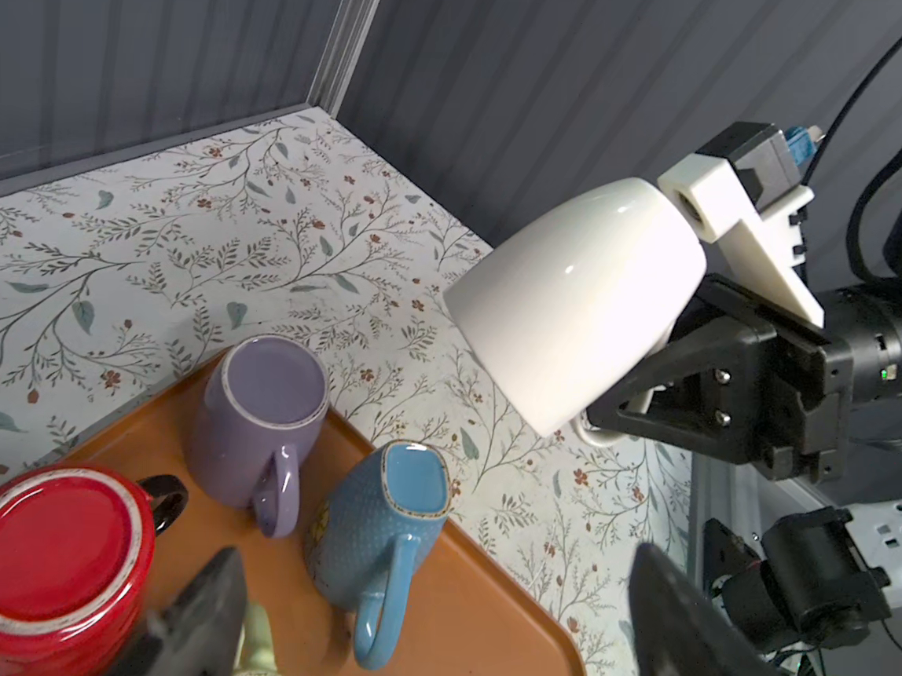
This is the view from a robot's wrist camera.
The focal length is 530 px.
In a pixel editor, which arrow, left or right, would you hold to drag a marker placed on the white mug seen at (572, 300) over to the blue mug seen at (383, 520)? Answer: left
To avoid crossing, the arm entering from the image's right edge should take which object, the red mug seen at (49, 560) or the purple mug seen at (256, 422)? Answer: the purple mug
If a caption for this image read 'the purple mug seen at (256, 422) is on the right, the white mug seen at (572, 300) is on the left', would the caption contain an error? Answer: yes
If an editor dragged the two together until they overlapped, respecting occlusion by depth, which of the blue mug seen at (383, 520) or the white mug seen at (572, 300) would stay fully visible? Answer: the white mug
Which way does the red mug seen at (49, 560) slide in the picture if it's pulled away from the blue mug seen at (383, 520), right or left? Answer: left
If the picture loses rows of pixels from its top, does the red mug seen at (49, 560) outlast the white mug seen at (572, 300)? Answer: yes
